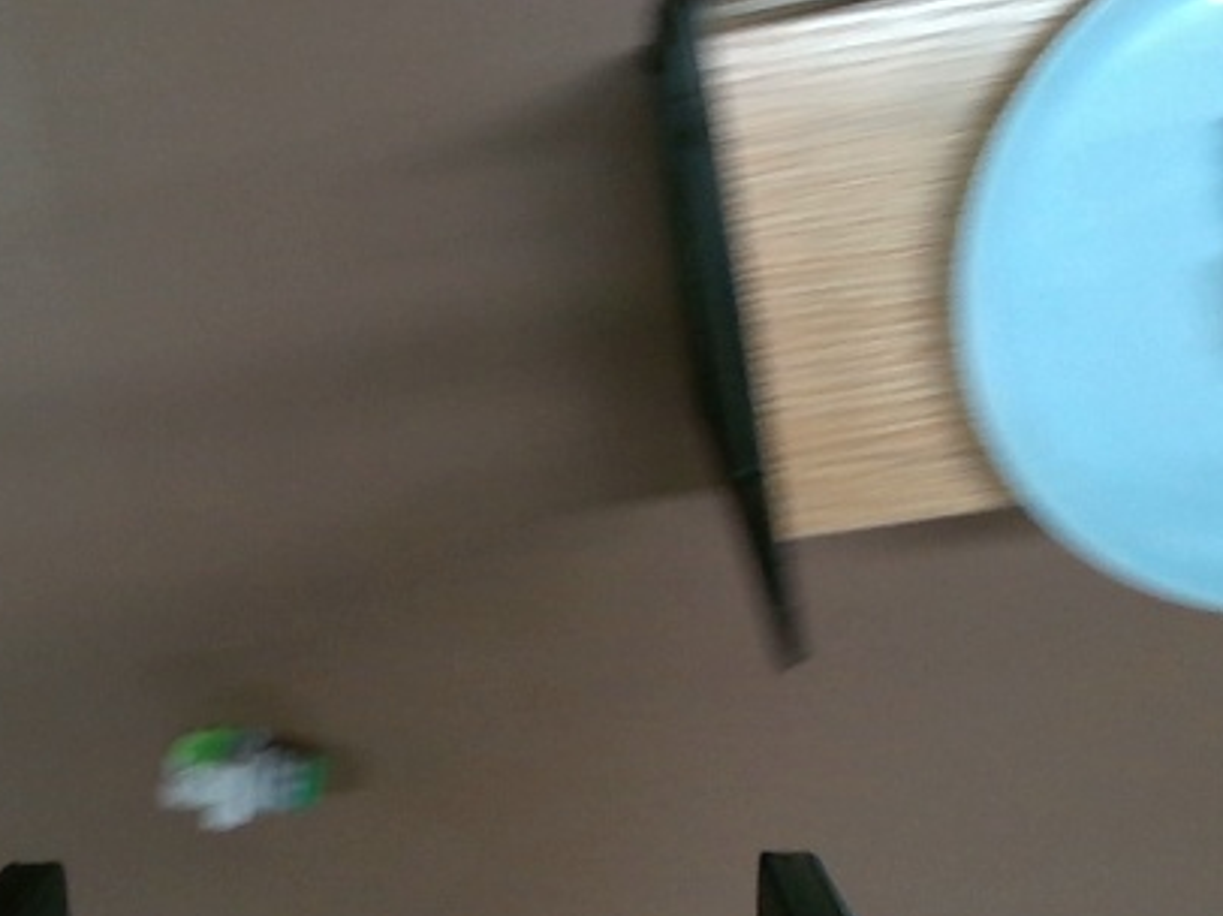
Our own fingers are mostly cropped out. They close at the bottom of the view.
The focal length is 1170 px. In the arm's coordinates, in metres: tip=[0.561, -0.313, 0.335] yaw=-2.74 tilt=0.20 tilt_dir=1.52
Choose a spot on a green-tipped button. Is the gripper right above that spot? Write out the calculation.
Green-tipped button: pixel (242, 772)
Going straight down, the gripper lands at: (540, 373)
Gap right in the picture ≈ -0.135 m
Gap up in the picture ≈ -0.180 m
Picture right, in the arm's axes = (cos(yaw), sin(yaw)) = (cos(-2.74), sin(-2.74)) = (-0.920, -0.391)
Picture up, in the arm's axes = (-sin(yaw), cos(yaw)) = (0.391, -0.920)
Move = gap right · picture right + gap up · picture up = -0.135 · (-0.920, -0.391) + (-0.180) · (0.391, -0.920) = (0.054, 0.218) m
Goal = tip + move = (0.561, -0.313) + (0.054, 0.218) = (0.615, -0.095) m
Distance to move = √(0.054² + 0.218²) = 0.225 m
Lined up (within 0.02 m)? 0.225 ≥ 0.02, so no
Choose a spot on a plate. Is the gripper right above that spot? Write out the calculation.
Plate: pixel (1149, 311)
Going straight down, the gripper lands at: (540, 373)
Gap right in the picture ≈ 0.169 m
Gap up in the picture ≈ 0.054 m
Picture right, in the arm's axes = (cos(yaw), sin(yaw)) = (cos(-2.74), sin(-2.74)) = (-0.920, -0.391)
Picture up, in the arm's axes = (-sin(yaw), cos(yaw)) = (0.391, -0.920)
Move = gap right · picture right + gap up · picture up = 0.169 · (-0.920, -0.391) + 0.054 · (0.391, -0.920) = (-0.134, -0.116) m
Goal = tip + move = (0.561, -0.313) + (-0.134, -0.116) = (0.427, -0.429) m
Distance to move = √((-0.134)² + (-0.116)²) = 0.177 m
Lined up (within 0.02 m)? 0.177 ≥ 0.02, so no
